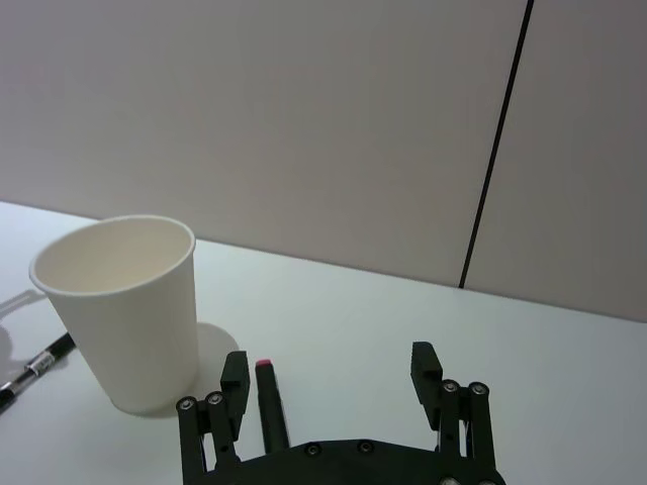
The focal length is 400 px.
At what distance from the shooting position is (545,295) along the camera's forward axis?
0.37m

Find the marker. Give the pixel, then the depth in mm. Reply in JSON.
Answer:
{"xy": [268, 399], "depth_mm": 282}

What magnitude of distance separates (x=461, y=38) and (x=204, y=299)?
0.31 m

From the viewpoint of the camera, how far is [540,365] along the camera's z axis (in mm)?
333

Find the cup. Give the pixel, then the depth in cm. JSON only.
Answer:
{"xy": [122, 304], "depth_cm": 21.1}

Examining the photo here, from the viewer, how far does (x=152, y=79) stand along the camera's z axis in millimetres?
384

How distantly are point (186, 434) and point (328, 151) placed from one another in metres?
0.28

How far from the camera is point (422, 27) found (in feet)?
0.95

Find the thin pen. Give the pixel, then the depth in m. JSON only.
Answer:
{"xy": [35, 369], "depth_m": 0.295}

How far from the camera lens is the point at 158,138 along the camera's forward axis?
0.42 metres

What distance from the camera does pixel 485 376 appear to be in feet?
1.06

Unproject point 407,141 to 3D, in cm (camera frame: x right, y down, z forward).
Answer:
(7.4, -8.6, 33.8)

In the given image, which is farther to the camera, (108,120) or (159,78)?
(108,120)

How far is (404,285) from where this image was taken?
40.1 centimetres

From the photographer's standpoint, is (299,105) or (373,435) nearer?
(373,435)

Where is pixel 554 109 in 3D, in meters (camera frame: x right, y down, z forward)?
(0.173, -0.098, 0.291)

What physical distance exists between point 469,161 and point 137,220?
26.2cm

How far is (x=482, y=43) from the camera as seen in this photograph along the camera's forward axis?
284mm

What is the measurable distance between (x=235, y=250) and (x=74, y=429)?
0.755 feet

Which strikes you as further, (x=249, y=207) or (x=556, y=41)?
(x=249, y=207)
